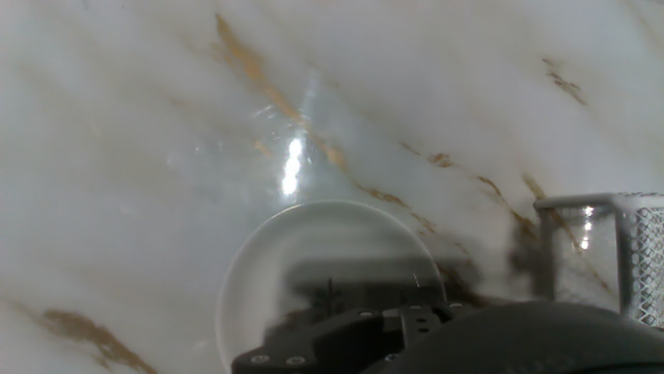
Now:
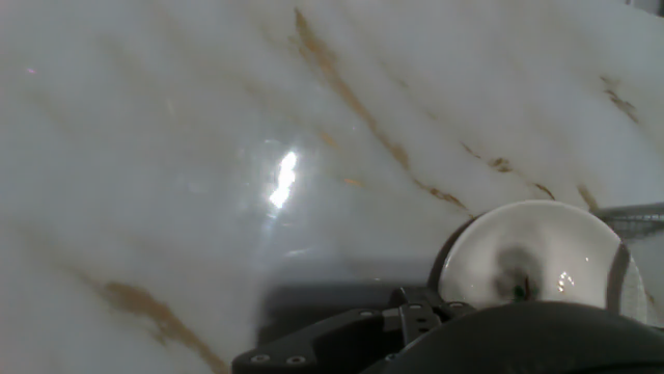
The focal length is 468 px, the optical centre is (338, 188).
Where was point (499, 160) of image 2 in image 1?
[440, 155]
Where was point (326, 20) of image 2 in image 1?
[250, 22]
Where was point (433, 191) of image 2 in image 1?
[373, 193]
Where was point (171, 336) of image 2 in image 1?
[114, 359]
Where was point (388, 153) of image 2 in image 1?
[324, 157]
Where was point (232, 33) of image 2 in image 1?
[153, 44]
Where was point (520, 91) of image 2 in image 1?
[458, 82]
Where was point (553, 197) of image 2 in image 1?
[497, 189]
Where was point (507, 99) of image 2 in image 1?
[445, 91]
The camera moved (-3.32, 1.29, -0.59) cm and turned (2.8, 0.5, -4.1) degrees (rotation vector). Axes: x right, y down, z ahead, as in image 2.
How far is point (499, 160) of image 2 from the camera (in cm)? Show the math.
Same point in image 1: (440, 155)
Lens distortion: small
Corrected for the turn = (440, 155) rotated by (-2.8, -0.5, 4.1) degrees = (437, 185)
Shift in x = 437 - 499 = -62 px
Pixels from centre = 437 - 338 = 99 px
Depth = (focal length * move right - pixels from centre * move ahead) / shift = (468 * (-3.32) - 99 * (-0.59)) / (-62) = (-1553.76 - (-58.41)) / (-62) = -1495.35 / (-62) = 24.1 cm
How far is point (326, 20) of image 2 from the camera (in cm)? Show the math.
Same point in image 1: (250, 22)
Lens distortion: small
Corrected for the turn = (250, 22) rotated by (-2.8, -0.5, 4.1) degrees = (258, 41)
Shift in x = 258 - 326 = -68 px
Pixels from centre = 258 - 338 = -80 px
Depth = (focal length * move right - pixels from centre * move ahead) / shift = (468 * (-3.32) - (-80) * (-0.59)) / (-68) = (-1553.76 - 47.2) / (-68) = -1600.96 / (-68) = 23.5 cm
